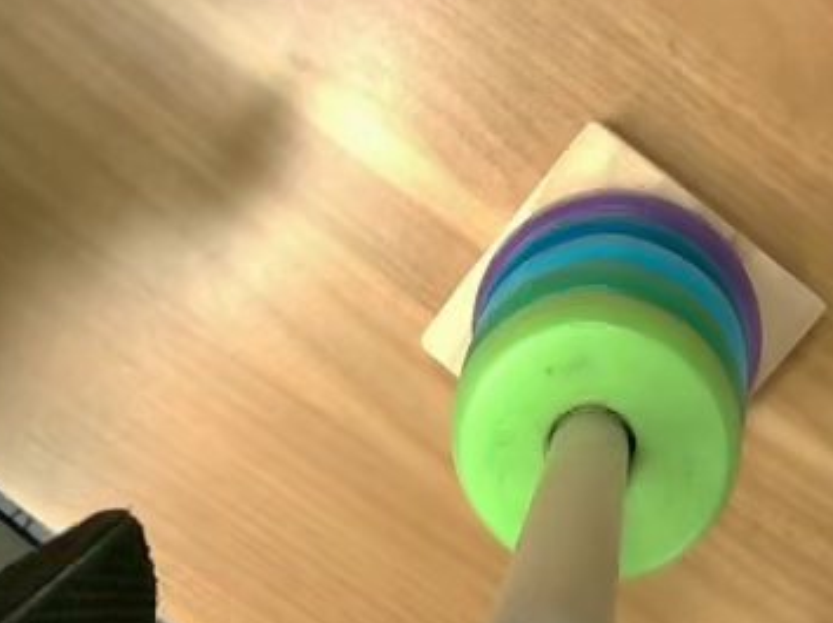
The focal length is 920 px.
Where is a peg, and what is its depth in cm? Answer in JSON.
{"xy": [589, 544], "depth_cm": 12.0}
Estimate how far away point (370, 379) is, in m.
0.293
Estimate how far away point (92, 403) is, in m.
0.307
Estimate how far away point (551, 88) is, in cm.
27.4
